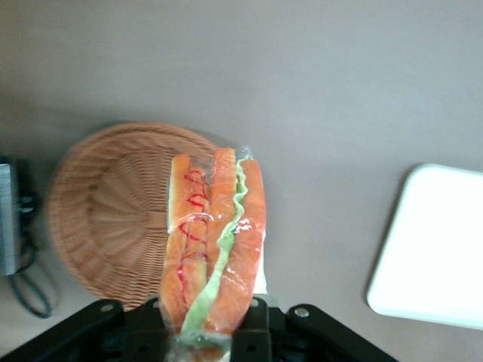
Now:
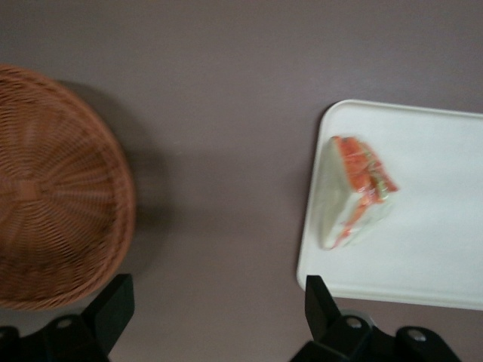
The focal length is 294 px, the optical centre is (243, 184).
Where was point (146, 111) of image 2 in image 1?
[266, 161]
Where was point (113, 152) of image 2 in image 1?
hidden
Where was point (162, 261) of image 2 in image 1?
hidden
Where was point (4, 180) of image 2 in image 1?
[140, 210]
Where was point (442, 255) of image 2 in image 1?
out of view
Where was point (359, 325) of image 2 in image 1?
on the gripper
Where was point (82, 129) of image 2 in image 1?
hidden
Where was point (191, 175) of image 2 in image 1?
[294, 214]
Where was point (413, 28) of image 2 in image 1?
out of view
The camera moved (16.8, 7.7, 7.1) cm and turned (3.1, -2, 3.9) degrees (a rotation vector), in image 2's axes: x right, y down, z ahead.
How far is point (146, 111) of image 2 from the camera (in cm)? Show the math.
Match in image 1: (266, 161)
Lens distortion: small
Without the rotation = (266, 161) rotated by (-3.1, 2, -3.9) degrees = (275, 175)
Shift in x = 275 - 146 = 129 px
Pixels from centre = 275 - 243 = 32 px
Depth = (focal length × move right - pixels from centre × move ahead) / shift = (294 × 16.8 - 32 × 7.1) / 129 = (4939.2 - 227.2) / 129 = 4712 / 129 = 36.5 cm
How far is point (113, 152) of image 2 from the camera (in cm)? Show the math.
Match in image 1: hidden, so can't triangulate
Depth ≈ 31.8 cm
